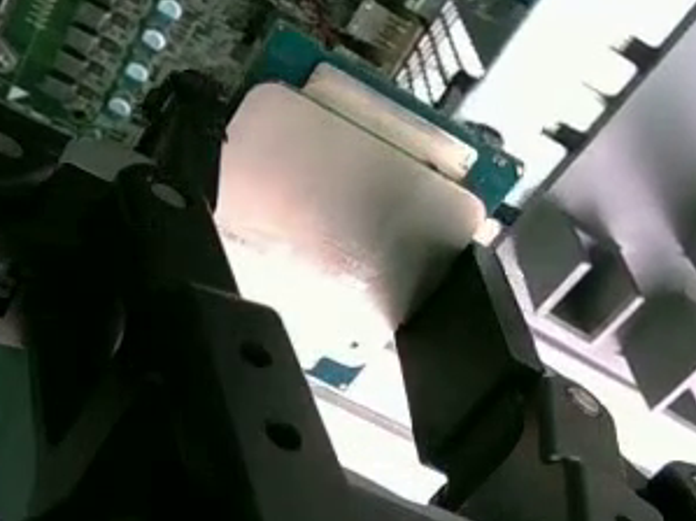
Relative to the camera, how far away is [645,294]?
0.401 m

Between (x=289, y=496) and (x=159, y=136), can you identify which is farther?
(x=159, y=136)

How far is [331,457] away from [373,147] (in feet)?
0.229

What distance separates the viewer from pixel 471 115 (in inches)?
7.11

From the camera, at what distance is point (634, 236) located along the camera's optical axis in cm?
38.5

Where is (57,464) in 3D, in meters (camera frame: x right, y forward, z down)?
(-0.031, 0.097, 0.022)

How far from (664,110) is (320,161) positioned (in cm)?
25.4

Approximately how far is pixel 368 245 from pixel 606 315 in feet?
0.766

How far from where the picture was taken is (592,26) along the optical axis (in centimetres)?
17.3

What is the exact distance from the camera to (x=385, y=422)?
0.438m

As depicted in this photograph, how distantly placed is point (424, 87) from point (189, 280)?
0.178 metres

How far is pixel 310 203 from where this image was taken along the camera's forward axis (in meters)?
0.143

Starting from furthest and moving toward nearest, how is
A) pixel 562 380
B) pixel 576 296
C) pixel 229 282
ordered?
pixel 576 296, pixel 562 380, pixel 229 282

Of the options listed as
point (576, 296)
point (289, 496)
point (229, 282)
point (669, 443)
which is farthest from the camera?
point (669, 443)

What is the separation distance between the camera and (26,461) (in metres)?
0.269

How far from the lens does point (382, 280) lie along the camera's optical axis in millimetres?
152

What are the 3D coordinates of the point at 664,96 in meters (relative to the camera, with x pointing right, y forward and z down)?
(0.117, 0.356, -0.061)

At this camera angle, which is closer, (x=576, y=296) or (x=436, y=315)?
(x=436, y=315)

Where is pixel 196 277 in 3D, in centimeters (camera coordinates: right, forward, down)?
(-1.6, 9.5, 0.2)

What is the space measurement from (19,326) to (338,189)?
0.184 feet

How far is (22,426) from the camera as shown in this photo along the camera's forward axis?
11.17 inches

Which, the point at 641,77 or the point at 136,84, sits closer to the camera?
the point at 136,84

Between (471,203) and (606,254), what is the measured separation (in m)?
0.243
